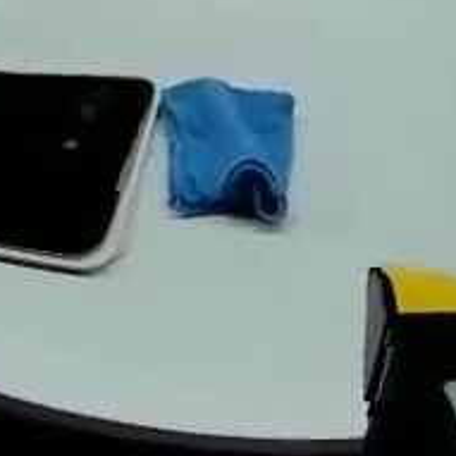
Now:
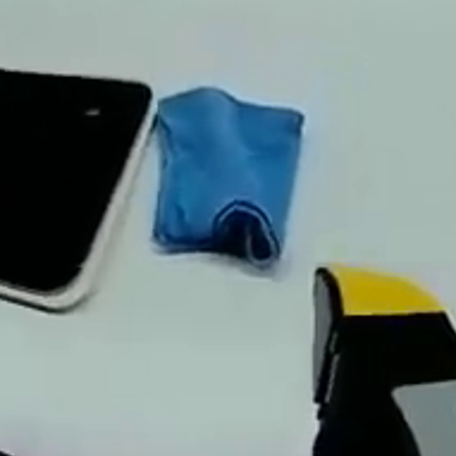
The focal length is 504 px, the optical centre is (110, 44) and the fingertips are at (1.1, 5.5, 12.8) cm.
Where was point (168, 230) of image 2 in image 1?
[183, 197]
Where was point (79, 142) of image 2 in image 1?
[90, 130]
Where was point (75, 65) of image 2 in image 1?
[78, 67]
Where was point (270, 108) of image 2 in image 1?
[264, 92]
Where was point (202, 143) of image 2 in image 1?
[206, 125]
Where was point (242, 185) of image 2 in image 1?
[246, 152]
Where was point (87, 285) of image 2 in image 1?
[112, 248]
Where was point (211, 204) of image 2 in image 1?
[220, 168]
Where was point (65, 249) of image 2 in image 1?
[89, 219]
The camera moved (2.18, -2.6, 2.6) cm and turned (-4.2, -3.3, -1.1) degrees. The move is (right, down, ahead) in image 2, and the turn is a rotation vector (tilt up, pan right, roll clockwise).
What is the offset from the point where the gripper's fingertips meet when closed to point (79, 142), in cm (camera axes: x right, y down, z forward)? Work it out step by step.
Same point in image 1: (90, 130)
Lens distortion: small
Corrected for the turn = (90, 130) rotated by (4.2, 3.3, 1.1) degrees = (118, 92)
Shift in y = 92 − 142 = -50 px
Pixels from centre = 92 − 44 = 48 px
Depth = (focal length × move down − pixels from centre × move ahead) / shift = (504 × (-2.6) − 48 × 2.6) / (-50) = (-1310.4 − 124.8) / (-50) = -1435.2 / (-50) = 28.7 cm
Right of the camera = (x − centre x) × depth / focal length = (79 − 110) × 28.7 / 504 = -1.8 cm
Down from the camera = (y − centre y) × depth / focal length = (142 − 44) × 28.7 / 504 = 5.6 cm
Offset = (right, down, depth) − fingertips = (-1.8, 5.6, 28.7) − (1.1, 5.5, 12.8) = (-2.9, 0.1, 15.9) cm
Between the fingers? no
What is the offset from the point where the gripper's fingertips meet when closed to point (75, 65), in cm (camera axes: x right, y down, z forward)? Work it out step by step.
Same point in image 1: (78, 67)
Lens distortion: small
Corrected for the turn = (78, 67) rotated by (4.2, 3.3, 1.1) degrees = (107, 30)
Shift in y = 30 − 65 = -35 px
Pixels from centre = 30 − 44 = -14 px
Depth = (focal length × move down − pixels from centre × move ahead) / shift = (504 × (-2.6) − (-14) × 2.6) / (-35) = (-1310.4 − (-36.4)) / (-35) = -1274 / (-35) = 36.4 cm
Right of the camera = (x − centre x) × depth / focal length = (75 − 110) × 36.4 / 504 = -2.5 cm
Down from the camera = (y − centre y) × depth / focal length = (65 − 44) × 36.4 / 504 = 1.5 cm
Offset = (right, down, depth) − fingertips = (-2.5, 1.5, 36.4) − (1.1, 5.5, 12.8) = (-3.6, -4.0, 23.6) cm
Between the fingers? no
